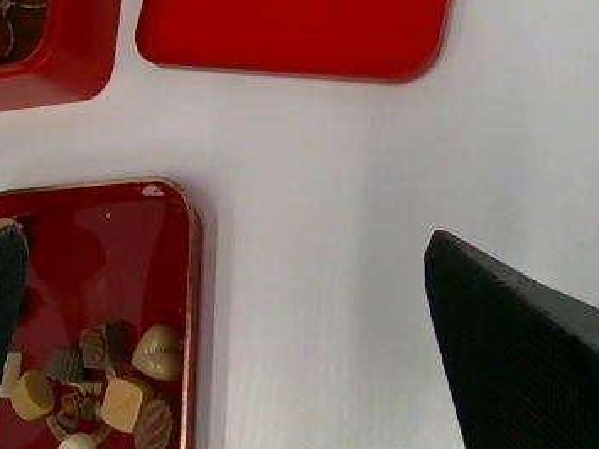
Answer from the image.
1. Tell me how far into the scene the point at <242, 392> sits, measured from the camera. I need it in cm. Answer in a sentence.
The point at <242, 392> appears at a camera distance of 33.6 centimeters.
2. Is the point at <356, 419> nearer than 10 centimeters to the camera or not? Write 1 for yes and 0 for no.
0
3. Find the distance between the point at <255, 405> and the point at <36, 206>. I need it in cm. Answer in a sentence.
Measured point to point, the point at <255, 405> and the point at <36, 206> are 18.6 centimeters apart.
